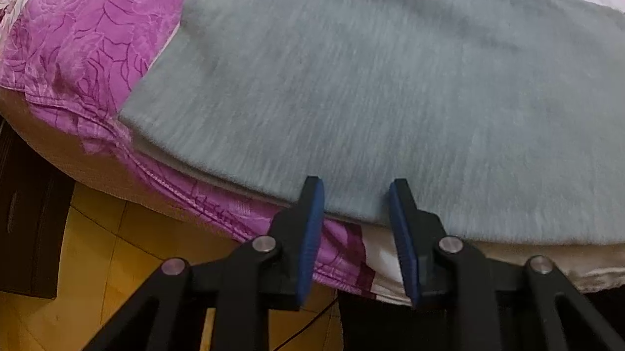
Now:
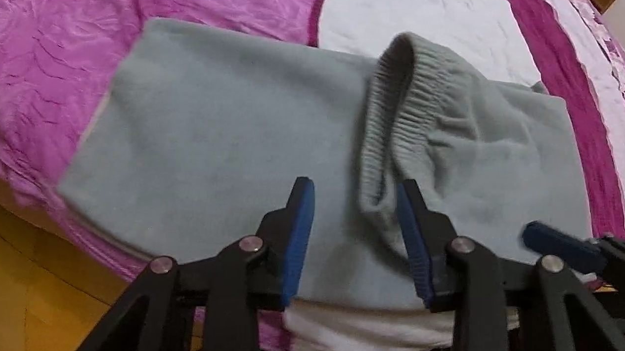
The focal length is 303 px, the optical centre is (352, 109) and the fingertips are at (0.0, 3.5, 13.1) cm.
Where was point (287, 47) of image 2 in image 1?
out of view
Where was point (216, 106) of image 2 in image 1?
[292, 22]
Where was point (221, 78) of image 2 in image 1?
out of view
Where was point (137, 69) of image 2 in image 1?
out of view
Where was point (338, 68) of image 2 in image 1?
out of view
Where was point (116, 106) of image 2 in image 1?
[186, 33]
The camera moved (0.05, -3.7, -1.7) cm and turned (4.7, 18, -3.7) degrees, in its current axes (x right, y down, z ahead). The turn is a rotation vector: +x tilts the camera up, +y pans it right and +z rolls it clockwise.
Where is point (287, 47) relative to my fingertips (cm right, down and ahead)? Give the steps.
Match in image 1: out of view, so can't triangulate
Estimated depth ≈ 19.5 cm
Right of the camera ≈ -4.3 cm
Down from the camera ≈ -4.1 cm
From the fingertips = (right, down, depth) − fingertips = (-4.3, -4.1, 19.5) − (0.0, 3.5, 13.1) = (-4.3, -7.6, 6.4) cm
Between the fingers? no
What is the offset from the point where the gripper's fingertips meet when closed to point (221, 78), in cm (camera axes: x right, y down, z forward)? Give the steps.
Match in image 1: out of view, so can't triangulate
Estimated depth ≈ 16.9 cm
Right of the camera ≈ -7.9 cm
Down from the camera ≈ -1.9 cm
From the fingertips = (right, down, depth) − fingertips = (-7.9, -1.9, 16.9) − (0.0, 3.5, 13.1) = (-7.9, -5.4, 3.8) cm
Between the fingers? no
